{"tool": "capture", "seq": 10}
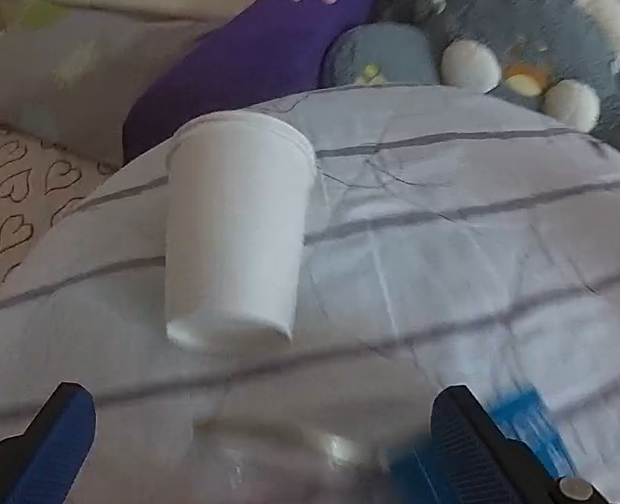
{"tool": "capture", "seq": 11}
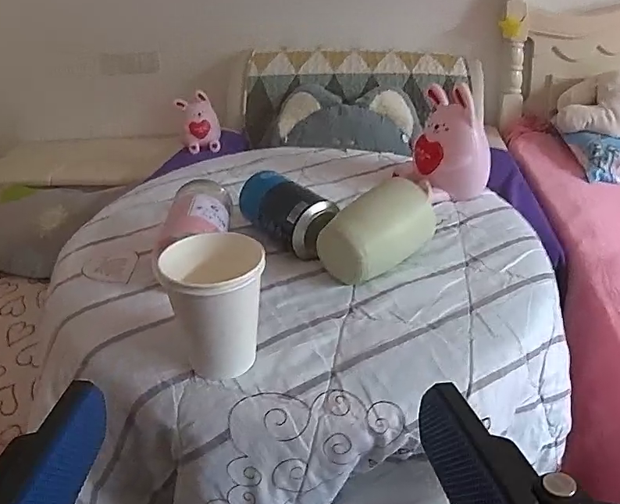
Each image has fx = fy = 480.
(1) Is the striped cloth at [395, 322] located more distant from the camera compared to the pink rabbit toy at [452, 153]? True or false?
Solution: false
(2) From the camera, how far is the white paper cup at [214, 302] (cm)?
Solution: 30.3 centimeters
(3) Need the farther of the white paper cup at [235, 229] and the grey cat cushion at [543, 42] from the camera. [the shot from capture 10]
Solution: the grey cat cushion
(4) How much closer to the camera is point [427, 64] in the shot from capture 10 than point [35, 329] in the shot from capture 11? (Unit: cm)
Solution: 31.2 centimeters
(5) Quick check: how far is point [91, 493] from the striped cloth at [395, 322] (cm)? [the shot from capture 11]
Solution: 34.5 centimeters
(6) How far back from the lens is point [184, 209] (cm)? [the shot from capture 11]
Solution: 45.2 centimeters
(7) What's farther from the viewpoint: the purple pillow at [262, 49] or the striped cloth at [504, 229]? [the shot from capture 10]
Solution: the purple pillow
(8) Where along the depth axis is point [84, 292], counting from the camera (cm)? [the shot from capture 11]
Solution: 44.5 centimeters
